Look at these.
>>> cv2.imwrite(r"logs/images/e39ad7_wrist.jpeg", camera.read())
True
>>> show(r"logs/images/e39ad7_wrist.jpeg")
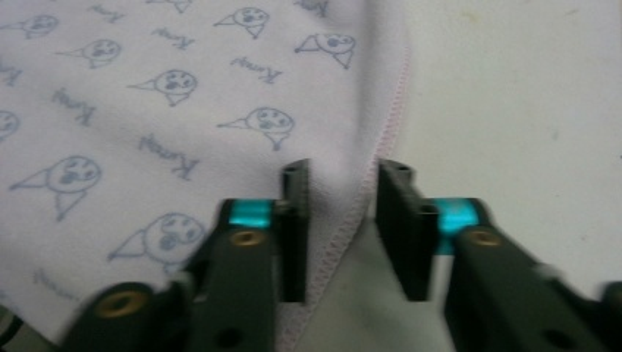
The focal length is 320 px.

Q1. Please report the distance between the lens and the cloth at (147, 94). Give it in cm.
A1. 14.6cm

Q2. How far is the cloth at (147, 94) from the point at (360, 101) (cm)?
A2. 9.7cm

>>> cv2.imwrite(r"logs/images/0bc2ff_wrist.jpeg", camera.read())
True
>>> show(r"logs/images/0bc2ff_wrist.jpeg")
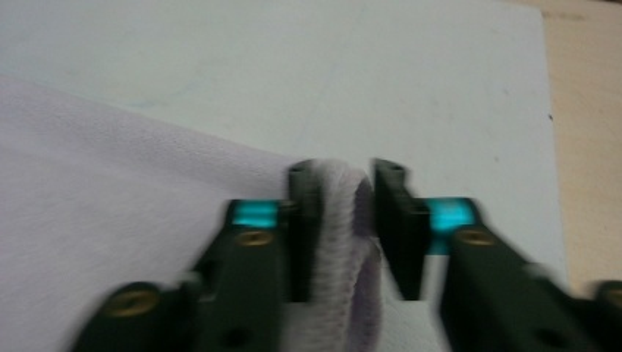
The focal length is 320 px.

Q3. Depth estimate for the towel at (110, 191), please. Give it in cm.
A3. 13.6cm

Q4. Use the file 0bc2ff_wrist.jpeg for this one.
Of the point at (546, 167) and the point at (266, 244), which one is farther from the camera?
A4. the point at (546, 167)

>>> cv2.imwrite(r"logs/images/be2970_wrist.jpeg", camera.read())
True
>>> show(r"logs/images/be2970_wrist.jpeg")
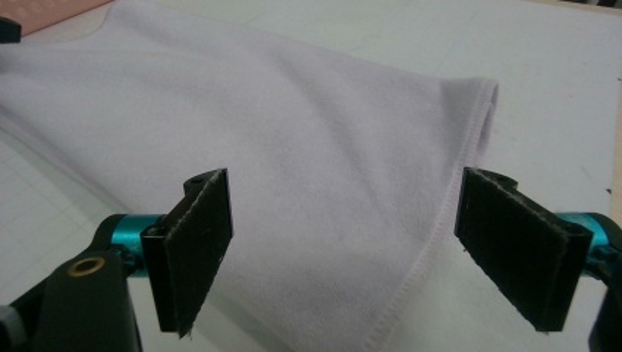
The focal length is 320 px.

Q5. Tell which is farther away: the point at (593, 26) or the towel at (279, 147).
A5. the point at (593, 26)

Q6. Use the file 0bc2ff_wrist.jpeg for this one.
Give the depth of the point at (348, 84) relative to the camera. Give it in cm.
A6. 18.4cm

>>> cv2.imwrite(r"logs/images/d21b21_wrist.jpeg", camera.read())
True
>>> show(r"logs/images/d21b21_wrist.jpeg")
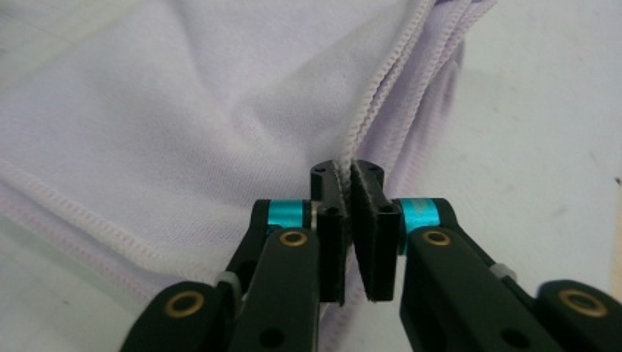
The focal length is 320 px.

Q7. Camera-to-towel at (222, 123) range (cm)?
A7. 17.3cm

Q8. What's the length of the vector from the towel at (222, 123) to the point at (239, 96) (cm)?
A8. 2.3cm

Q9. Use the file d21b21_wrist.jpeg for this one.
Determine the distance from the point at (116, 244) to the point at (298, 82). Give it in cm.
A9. 12.3cm

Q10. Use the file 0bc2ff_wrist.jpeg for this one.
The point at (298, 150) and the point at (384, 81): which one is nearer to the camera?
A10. the point at (298, 150)

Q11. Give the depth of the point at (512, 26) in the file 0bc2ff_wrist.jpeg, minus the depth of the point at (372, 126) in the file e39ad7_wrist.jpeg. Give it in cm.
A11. 11.0cm

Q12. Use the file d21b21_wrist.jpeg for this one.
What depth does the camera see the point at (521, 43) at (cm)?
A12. 20.4cm

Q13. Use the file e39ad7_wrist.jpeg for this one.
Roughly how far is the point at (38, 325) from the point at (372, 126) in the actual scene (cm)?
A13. 11.9cm

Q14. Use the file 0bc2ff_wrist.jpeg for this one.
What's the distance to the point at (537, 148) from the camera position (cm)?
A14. 16.0cm

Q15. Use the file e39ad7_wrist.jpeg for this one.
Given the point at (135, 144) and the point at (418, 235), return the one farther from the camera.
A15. the point at (135, 144)

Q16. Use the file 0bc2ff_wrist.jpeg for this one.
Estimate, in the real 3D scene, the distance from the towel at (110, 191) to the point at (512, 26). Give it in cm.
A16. 27.2cm

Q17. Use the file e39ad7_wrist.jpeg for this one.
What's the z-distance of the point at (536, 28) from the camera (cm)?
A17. 16.5cm

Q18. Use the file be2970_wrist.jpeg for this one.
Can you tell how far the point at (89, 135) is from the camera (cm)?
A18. 22.8cm

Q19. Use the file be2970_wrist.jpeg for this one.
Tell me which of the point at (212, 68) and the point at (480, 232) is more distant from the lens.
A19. the point at (212, 68)

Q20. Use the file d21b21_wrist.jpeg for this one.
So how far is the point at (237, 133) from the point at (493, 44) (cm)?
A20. 17.2cm

